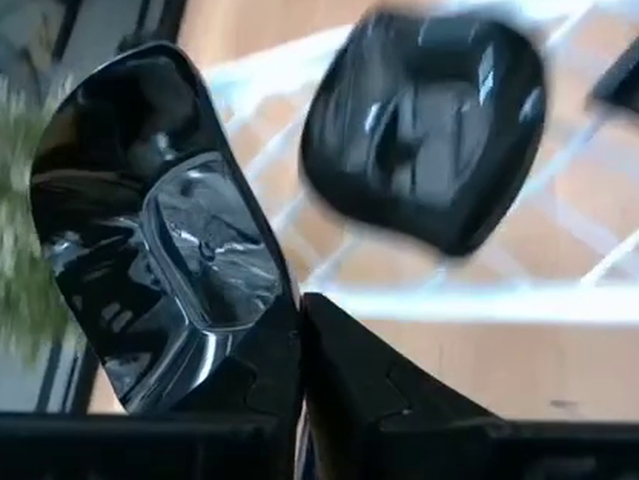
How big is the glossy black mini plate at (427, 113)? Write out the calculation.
Physical size ≈ 8.5 cm
Edge pixels: (385, 228), (467, 15)
Size in pixels = √((467 − 385)² + (228 − 15)²) = 228 px
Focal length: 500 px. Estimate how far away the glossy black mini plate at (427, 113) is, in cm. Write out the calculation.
Distance = focal length × physical size / size in pixels = 500 × 8.5 / 228 = 18.6 cm
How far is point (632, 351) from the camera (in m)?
0.259
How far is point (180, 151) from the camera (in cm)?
13.3
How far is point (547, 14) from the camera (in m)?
0.197
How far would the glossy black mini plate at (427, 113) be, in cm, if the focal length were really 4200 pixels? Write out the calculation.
Distance = focal length × physical size / size in pixels = 4200 × 8.5 / 228 = 156.6 cm
